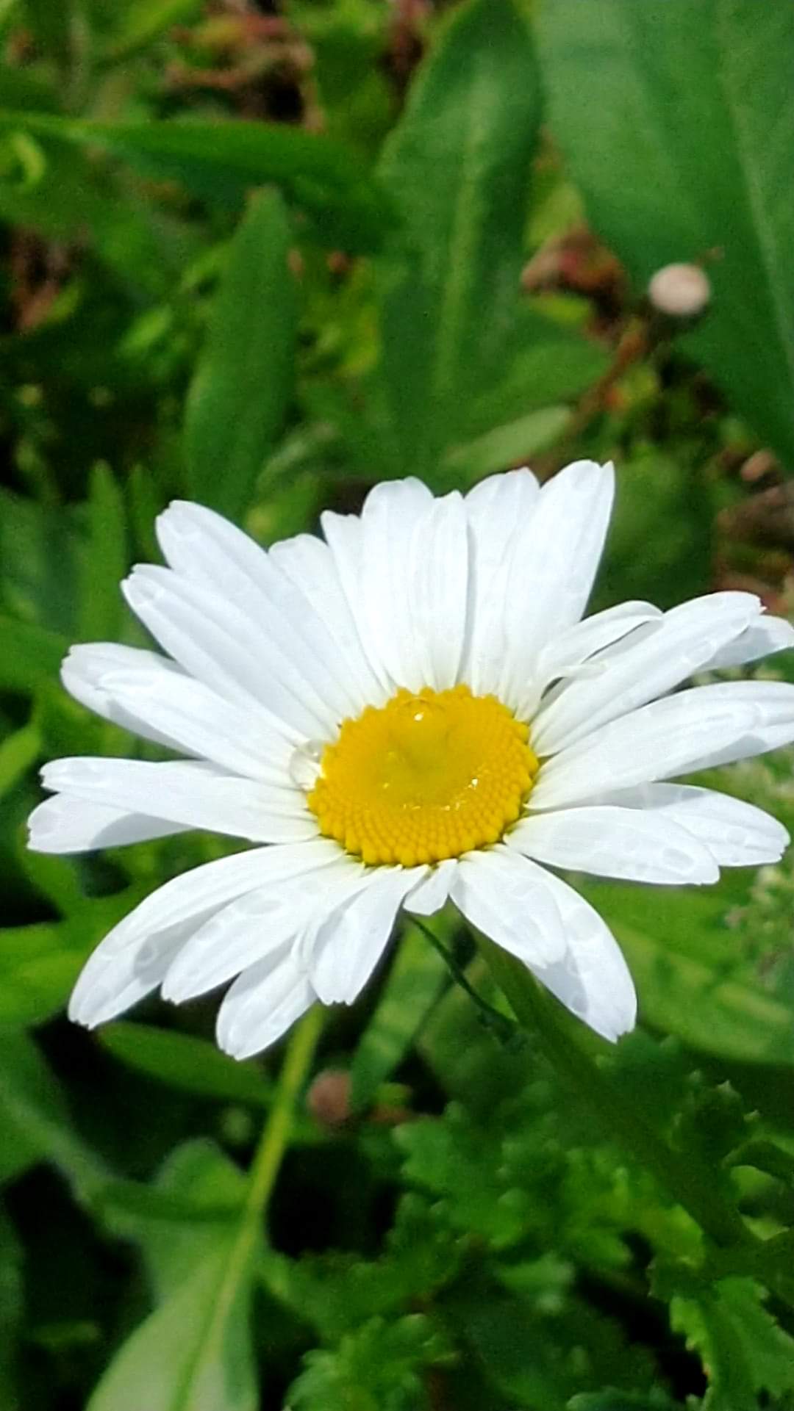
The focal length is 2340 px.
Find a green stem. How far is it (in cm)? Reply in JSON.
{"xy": [616, 1105], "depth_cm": 15.0}
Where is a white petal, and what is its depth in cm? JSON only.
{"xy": [185, 796], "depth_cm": 15.4}
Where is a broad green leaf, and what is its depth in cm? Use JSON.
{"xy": [245, 364], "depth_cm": 20.6}
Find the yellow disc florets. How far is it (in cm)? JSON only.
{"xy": [424, 776], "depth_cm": 15.6}
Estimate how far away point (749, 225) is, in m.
0.226
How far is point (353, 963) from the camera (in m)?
0.139
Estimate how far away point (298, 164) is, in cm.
20.9
